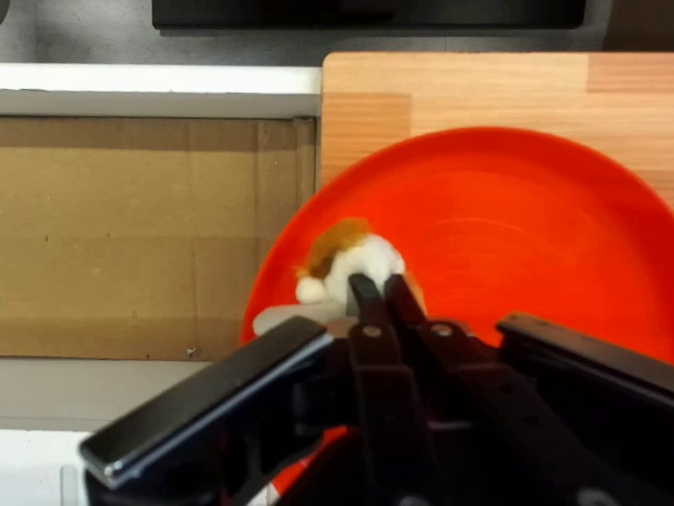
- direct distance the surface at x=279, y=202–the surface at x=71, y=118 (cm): 13.9
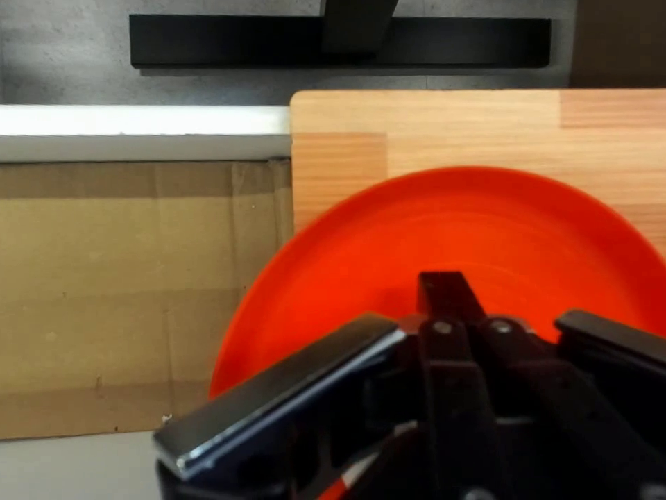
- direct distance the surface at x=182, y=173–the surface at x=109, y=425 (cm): 15.2
